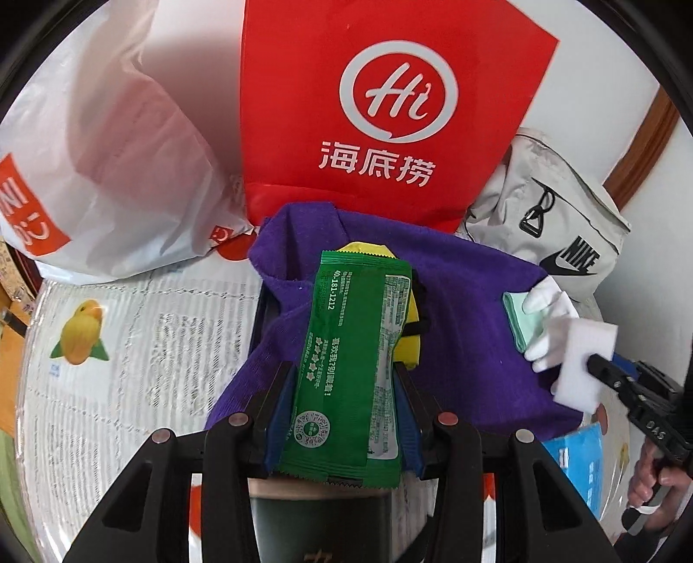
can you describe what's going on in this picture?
a black gripper is holding up a packet over a table covered with printed paper, with a purple cloth spread out behind it. some bags stand at the back, and on the right a hand is holding another black gripper with a white block in it.
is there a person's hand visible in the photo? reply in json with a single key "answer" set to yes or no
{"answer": "yes"}
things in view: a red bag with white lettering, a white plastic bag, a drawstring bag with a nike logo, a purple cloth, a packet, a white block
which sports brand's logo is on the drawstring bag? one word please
nike
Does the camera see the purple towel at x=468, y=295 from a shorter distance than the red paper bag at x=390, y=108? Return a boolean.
false
